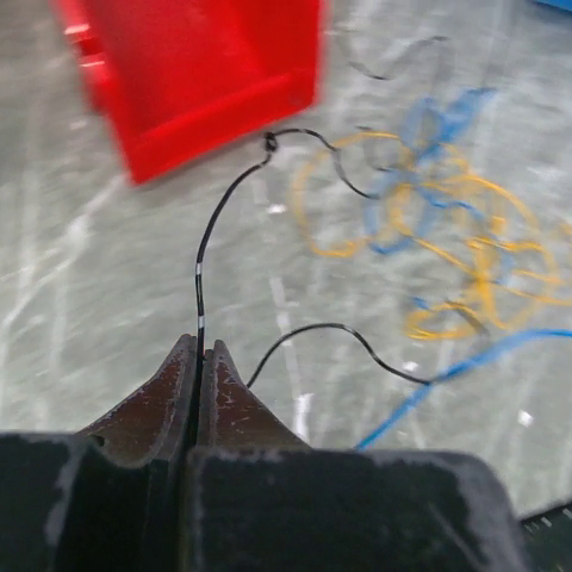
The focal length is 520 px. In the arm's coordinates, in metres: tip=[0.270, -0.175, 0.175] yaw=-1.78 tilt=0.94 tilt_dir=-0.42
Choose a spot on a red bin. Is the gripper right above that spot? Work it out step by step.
Red bin: pixel (198, 66)
Spot straight below the gripper: (142, 324)
Gap right in the image ≈ 0.029 m
Gap up in the image ≈ 0.155 m
Image right, in the arm's axes = (cos(yaw), sin(yaw)) = (cos(-1.78), sin(-1.78)) = (-0.208, -0.978)
Image up, in the arm's axes = (-sin(yaw), cos(yaw)) = (0.978, -0.208)
Move = gap right × image right + gap up × image up = 0.029 × (-0.208, -0.978) + 0.155 × (0.978, -0.208) = (0.146, -0.061) m
Goal = tip + move = (0.270, -0.175) + (0.146, -0.061) = (0.416, -0.236) m
Distance to move = √(0.146² + (-0.061)²) = 0.158 m
Lined up (within 0.02 m)? 0.158 ≥ 0.02, so no
